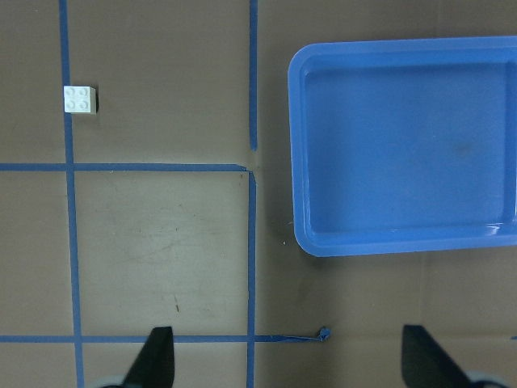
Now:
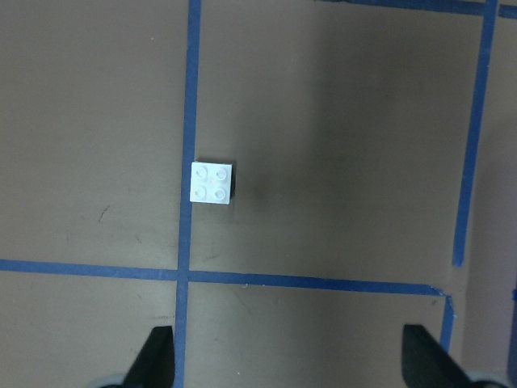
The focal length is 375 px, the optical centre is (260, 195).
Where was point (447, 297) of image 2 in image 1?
[250, 172]
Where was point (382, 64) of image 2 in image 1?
[187, 17]
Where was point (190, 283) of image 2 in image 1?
[75, 172]
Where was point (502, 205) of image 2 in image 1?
[278, 107]
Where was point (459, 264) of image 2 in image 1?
[255, 149]
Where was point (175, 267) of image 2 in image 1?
[64, 162]
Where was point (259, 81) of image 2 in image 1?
[108, 32]
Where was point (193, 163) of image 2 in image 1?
[64, 86]
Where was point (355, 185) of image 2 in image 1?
[178, 98]
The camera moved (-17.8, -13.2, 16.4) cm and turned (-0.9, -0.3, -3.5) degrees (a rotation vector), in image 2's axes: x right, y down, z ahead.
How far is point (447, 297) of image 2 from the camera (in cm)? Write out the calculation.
Match in image 1: (250, 172)
Lens distortion: small
Corrected for the turn = (250, 172) rotated by (0.9, 0.3, 3.5) degrees = (254, 166)
Shift in x = 254 − 447 = -193 px
Pixels from centre = 254 − 260 = -6 px
Depth = (focal length × move right − pixels from centre × move ahead) ÷ shift = (375 × (-17.8) − (-6) × 16.4) ÷ (-193) = (-6675 − (-98.4)) ÷ (-193) = -6576.6 ÷ (-193) = 34.1 cm
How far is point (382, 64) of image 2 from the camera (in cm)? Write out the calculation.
Match in image 1: (187, 17)
Lens distortion: small
Corrected for the turn = (187, 17) rotated by (0.9, 0.3, 3.5) degrees = (200, 6)
Shift in x = 200 − 382 = -182 px
Pixels from centre = 200 − 260 = -60 px
Depth = (focal length × move right − pixels from centre × move ahead) ÷ shift = (375 × (-17.8) − (-60) × 16.4) ÷ (-182) = (-6675 − (-984)) ÷ (-182) = -5691 ÷ (-182) = 31.3 cm
